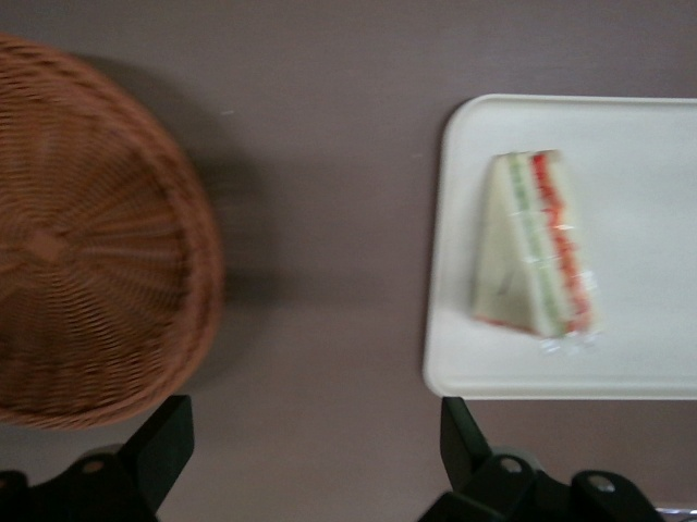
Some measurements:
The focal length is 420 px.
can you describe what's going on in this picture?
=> it's a view down onto a plain greyish-brown surface with a round brown basket on the left and a white tray on the right. a wrapped triangular item that looks like a sandwich is lying on the tray. two black gripper fingers poke in from the bottom edge.
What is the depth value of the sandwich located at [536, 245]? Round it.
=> about 0.32 m
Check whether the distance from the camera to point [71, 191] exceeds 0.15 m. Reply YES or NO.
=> YES
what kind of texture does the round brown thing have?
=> it has a woven, wicker-like texture.
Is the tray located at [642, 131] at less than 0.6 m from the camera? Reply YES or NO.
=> YES
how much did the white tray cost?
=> can't tell that from the photo.
